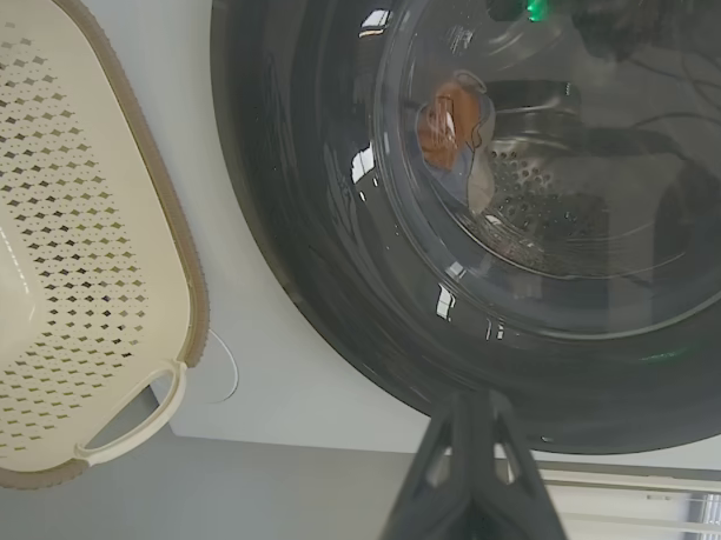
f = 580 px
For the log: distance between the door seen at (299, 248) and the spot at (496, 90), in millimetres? 170
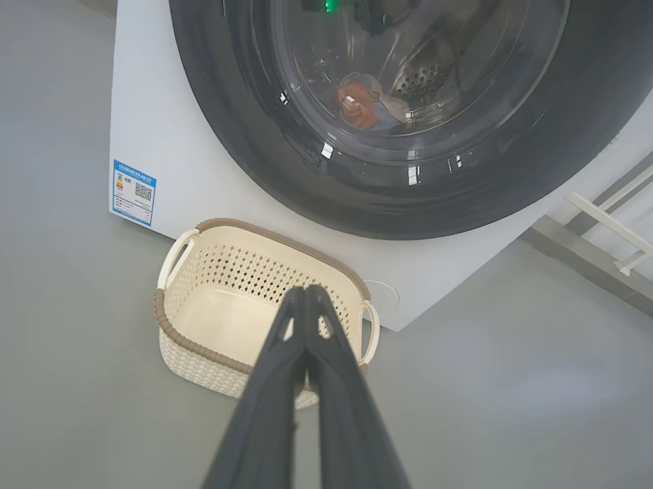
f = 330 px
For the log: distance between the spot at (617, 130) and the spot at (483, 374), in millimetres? 555
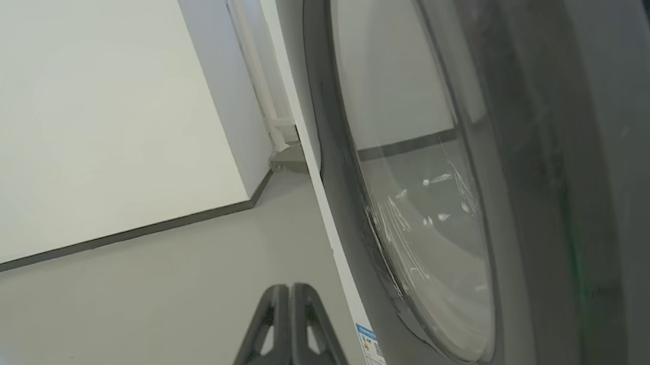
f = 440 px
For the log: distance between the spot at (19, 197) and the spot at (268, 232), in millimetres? 1070
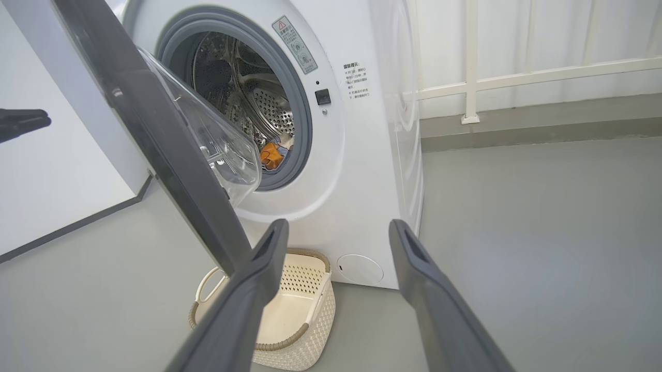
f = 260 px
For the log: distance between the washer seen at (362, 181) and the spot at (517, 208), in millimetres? 496
